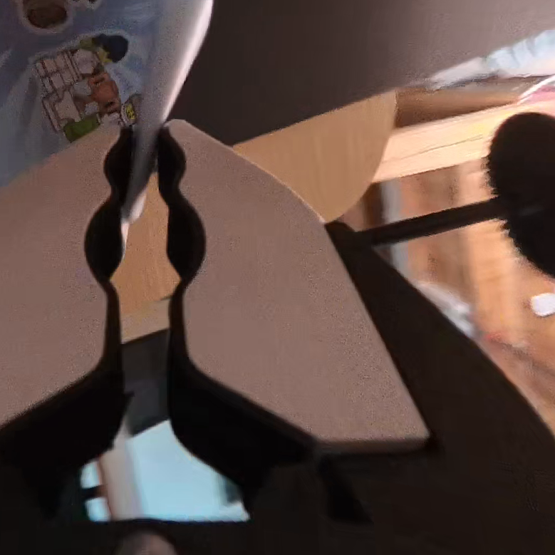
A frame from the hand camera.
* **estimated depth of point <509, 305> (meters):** 4.580
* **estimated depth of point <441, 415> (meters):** 0.076
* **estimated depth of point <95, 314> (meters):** 0.077
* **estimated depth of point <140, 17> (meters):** 0.152
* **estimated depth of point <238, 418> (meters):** 0.073
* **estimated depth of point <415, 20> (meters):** 0.239
